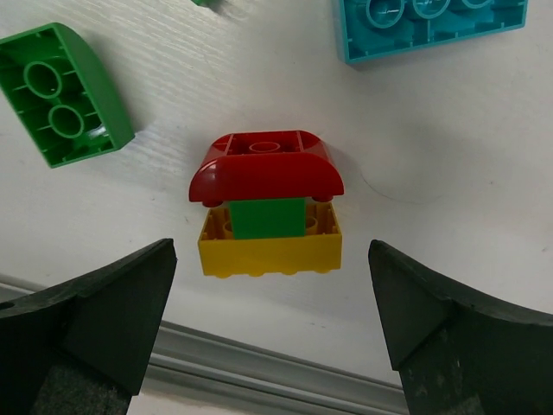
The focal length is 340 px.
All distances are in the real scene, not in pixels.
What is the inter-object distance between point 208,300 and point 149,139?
10.1cm

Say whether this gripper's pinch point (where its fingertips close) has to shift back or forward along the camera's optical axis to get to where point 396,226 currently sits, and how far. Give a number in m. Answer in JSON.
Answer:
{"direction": "forward", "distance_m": 0.034}

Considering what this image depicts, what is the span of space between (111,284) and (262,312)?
0.419ft

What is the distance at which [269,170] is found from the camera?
0.132m

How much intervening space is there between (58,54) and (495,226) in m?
0.219

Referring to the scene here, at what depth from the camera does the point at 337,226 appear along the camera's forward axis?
0.497 feet

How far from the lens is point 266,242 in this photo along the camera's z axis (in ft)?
0.488

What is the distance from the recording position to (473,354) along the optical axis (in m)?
0.068

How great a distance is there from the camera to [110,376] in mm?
96

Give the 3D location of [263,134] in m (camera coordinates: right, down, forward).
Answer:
(-0.010, -0.032, 0.155)

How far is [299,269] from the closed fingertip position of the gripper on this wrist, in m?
0.018

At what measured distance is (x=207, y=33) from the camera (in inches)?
5.41

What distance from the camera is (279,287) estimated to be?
0.201 m

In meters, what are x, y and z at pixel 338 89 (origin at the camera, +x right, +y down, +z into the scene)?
(0.024, -0.051, 0.149)

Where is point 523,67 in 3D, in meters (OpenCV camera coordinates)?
(0.104, -0.060, 0.146)

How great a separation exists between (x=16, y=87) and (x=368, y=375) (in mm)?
258

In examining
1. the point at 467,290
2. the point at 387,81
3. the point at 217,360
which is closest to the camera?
the point at 467,290

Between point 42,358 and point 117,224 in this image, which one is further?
point 117,224

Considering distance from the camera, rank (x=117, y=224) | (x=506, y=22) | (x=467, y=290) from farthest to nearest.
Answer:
(x=117, y=224) → (x=506, y=22) → (x=467, y=290)

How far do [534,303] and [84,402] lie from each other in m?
0.244

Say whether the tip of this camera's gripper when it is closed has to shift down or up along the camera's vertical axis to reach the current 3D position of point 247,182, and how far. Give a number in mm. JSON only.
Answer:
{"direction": "up", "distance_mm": 28}

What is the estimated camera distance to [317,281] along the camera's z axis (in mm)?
199

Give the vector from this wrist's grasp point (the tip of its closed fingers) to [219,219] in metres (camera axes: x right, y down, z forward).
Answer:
(-0.024, -0.013, 0.007)

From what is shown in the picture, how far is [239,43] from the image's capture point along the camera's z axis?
13.9 centimetres

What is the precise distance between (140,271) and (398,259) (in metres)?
0.089

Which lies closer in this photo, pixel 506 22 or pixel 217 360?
pixel 506 22

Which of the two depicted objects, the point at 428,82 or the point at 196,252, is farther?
the point at 196,252
